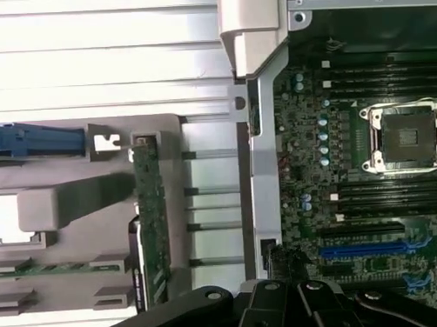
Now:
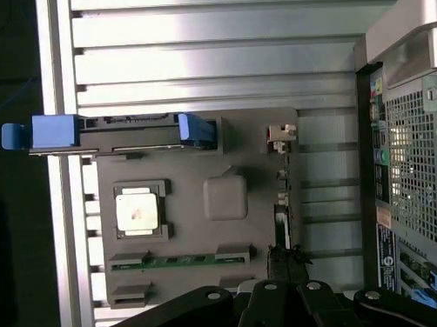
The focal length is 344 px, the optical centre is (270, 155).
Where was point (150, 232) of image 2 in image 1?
[27, 240]
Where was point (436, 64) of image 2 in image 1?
[239, 74]
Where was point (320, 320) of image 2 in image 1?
on the gripper
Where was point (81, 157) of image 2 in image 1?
out of view
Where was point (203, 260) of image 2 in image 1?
[79, 268]
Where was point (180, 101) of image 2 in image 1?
[63, 108]
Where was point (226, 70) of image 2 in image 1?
[109, 77]
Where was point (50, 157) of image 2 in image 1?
out of view
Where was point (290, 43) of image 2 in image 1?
[173, 49]
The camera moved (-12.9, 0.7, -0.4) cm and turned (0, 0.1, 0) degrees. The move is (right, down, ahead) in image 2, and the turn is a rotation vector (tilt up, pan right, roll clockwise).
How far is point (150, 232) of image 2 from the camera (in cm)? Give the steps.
Same point in image 1: (27, 240)
Lens distortion: small
Without the rotation = (27, 240) rotated by (0, -0.1, 0) degrees = (26, 240)
Disparity in x = 26 - 150 = -124 px
Pixels from centre = 26 - 270 = -244 px
Depth = (focal length · move right - pixels from centre · move ahead) / disparity = (344 · (-12.9) - (-244) · (-0.4)) / (-124) = (-4437.6 - 97.6) / (-124) = -4535.2 / (-124) = 36.6 cm
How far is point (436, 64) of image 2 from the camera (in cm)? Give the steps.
Same point in image 1: (239, 74)
Lens distortion: small
Without the rotation = (239, 74) rotated by (0, -0.1, 0) degrees = (238, 74)
Disparity in x = 238 - 436 = -198 px
Pixels from centre = 238 - 270 = -32 px
Depth = (focal length · move right - pixels from centre · move ahead) / disparity = (344 · (-12.9) - (-32) · (-0.4)) / (-198) = (-4437.6 - 12.8) / (-198) = -4450.4 / (-198) = 22.5 cm
